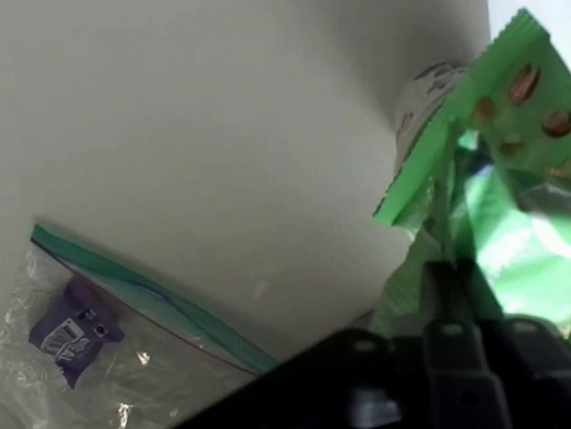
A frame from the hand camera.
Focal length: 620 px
**Quick sanity check: the surface at x=551, y=244 more than 300 millimeters out from the camera?**
no

**How far from the surface at x=551, y=244 is the surface at x=306, y=229?**
236 millimeters

**Tell me the distance between the camera and the surface at x=204, y=232.**
386 millimeters

**What's the distance from my viewpoint to the surface at x=147, y=393?**
411 millimeters

**How far from the camera would you say the surface at x=267, y=147 is?**
365 millimeters

**please estimate depth for the surface at x=211, y=198**
378 millimeters

**The surface at x=109, y=330 to the surface at x=147, y=393, how far?**
51 millimeters

**Judge whether the surface at x=306, y=229 lies more than 290 millimeters away from the camera.**
yes

